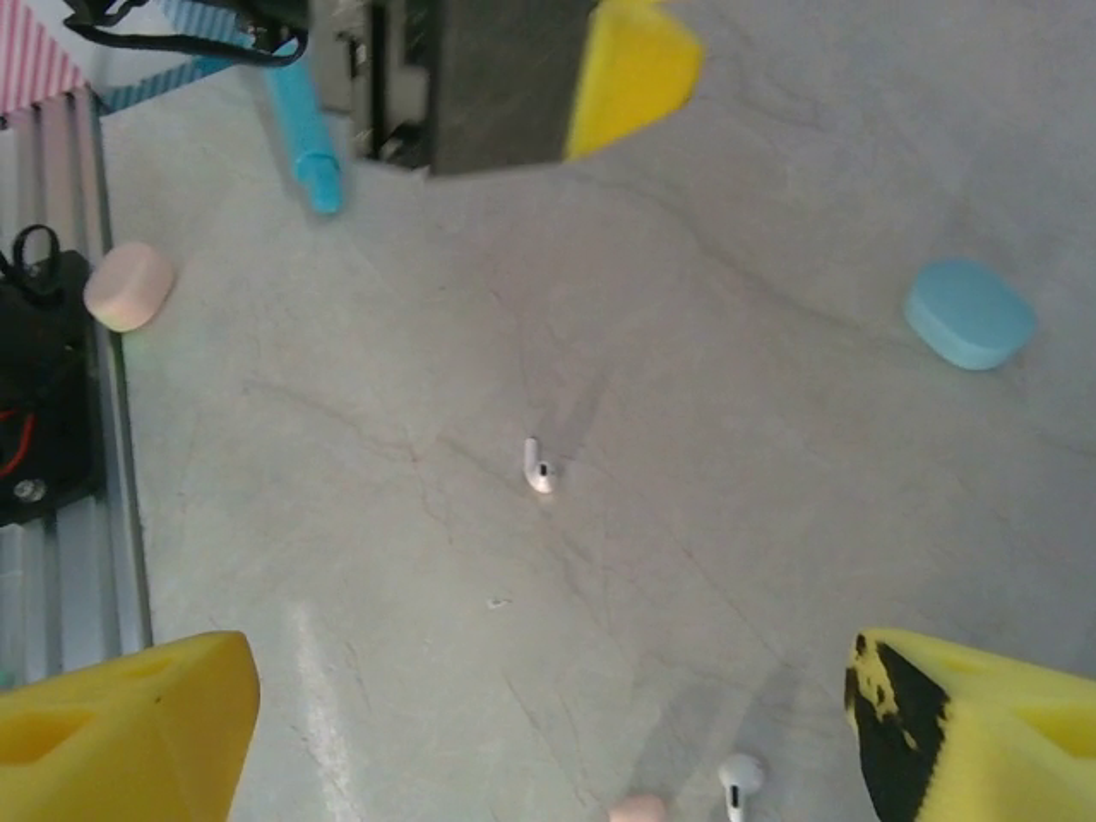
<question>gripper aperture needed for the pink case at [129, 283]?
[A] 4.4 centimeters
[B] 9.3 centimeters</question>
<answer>[A] 4.4 centimeters</answer>
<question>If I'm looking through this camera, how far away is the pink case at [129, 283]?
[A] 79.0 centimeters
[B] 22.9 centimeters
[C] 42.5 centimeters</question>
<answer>[C] 42.5 centimeters</answer>
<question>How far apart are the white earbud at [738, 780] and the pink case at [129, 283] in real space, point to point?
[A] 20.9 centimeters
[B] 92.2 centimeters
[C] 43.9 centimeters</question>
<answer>[C] 43.9 centimeters</answer>
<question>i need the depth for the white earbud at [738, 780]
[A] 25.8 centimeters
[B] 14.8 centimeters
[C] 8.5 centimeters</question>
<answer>[A] 25.8 centimeters</answer>
